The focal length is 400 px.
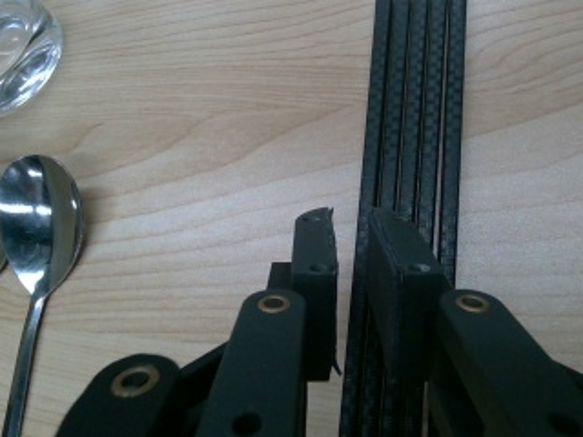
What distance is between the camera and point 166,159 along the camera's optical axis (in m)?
0.160

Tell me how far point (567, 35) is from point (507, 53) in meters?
0.020

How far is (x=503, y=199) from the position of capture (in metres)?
0.116

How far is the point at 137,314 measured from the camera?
0.141m

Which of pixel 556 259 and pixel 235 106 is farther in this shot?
pixel 235 106

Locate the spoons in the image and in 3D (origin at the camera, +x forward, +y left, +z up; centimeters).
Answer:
(4, 219), at (14.8, 10.2, 0.0)

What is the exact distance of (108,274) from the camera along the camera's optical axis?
0.493ft

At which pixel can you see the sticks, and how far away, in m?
(416, 110), 0.130 m

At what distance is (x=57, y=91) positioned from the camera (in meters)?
0.193

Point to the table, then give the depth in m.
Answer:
(206, 110), 0.162 m

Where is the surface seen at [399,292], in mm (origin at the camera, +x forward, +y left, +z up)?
(72, -20, -14)

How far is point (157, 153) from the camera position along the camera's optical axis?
16.2 cm

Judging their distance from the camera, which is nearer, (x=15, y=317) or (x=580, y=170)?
(x=580, y=170)

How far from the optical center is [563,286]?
10.4 centimetres

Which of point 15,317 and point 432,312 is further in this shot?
point 15,317

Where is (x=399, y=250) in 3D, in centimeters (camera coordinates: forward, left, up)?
(7.9, -2.2, -0.6)

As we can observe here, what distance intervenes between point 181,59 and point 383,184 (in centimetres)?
11.0

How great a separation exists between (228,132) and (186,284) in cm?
6.0

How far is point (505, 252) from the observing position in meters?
0.111
